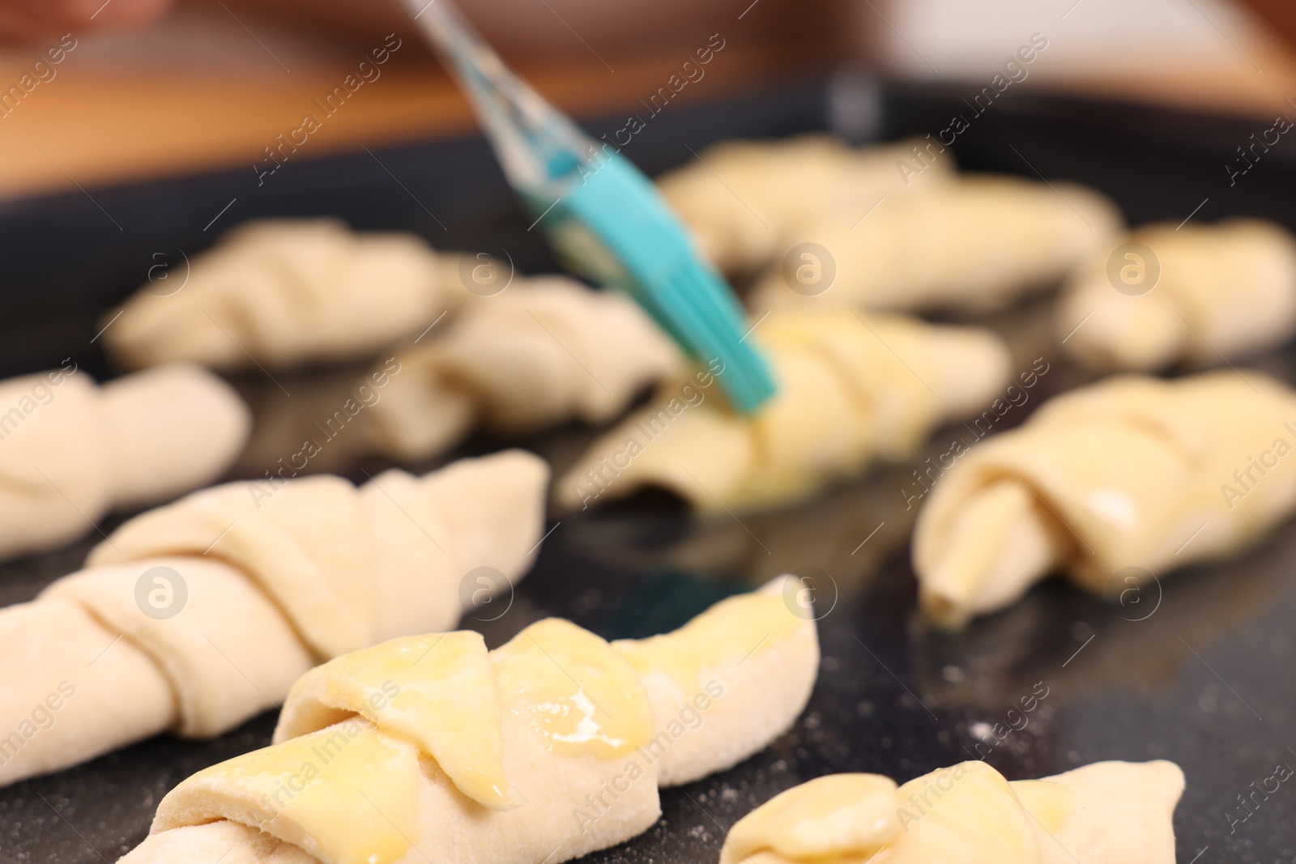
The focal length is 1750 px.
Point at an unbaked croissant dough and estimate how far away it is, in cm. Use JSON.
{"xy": [803, 419], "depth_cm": 36.3}
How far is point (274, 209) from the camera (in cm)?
44.4
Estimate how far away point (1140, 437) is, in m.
0.340
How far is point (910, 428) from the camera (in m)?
0.377
